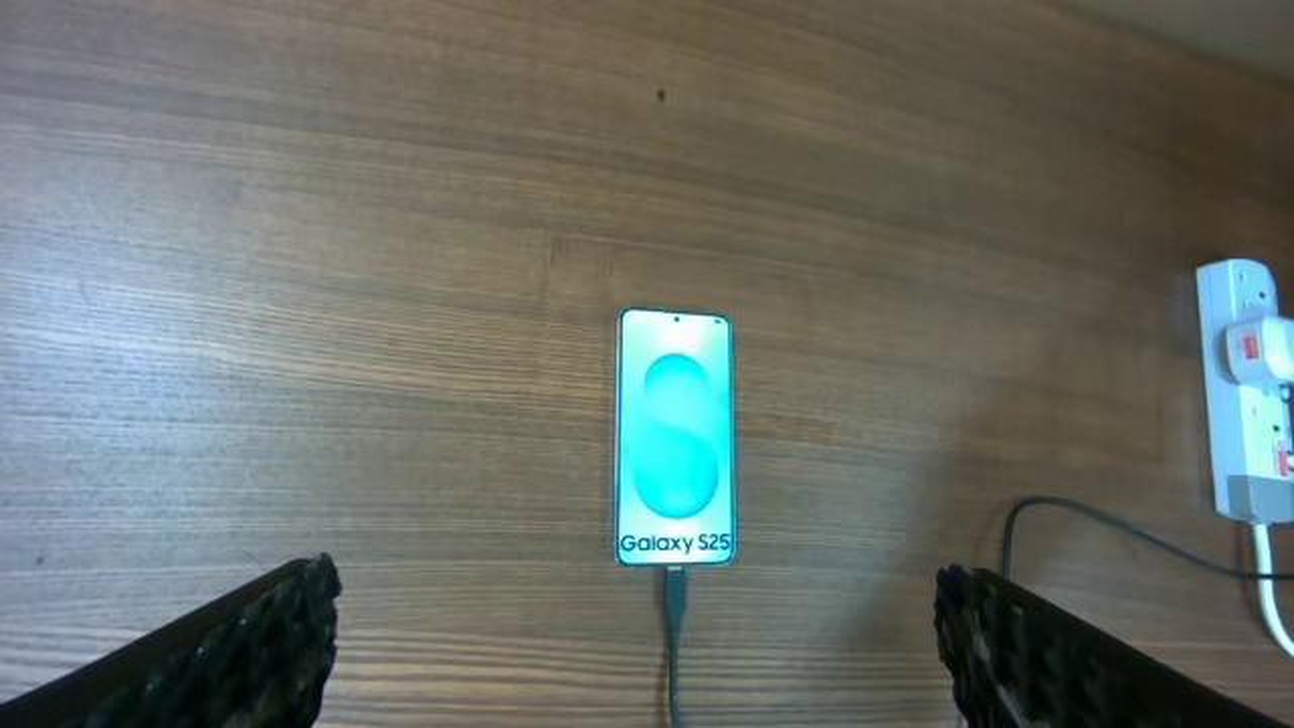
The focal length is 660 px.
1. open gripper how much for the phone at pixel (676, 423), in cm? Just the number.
6.9
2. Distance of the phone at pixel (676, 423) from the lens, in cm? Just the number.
38.0
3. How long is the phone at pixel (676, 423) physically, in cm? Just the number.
14.4
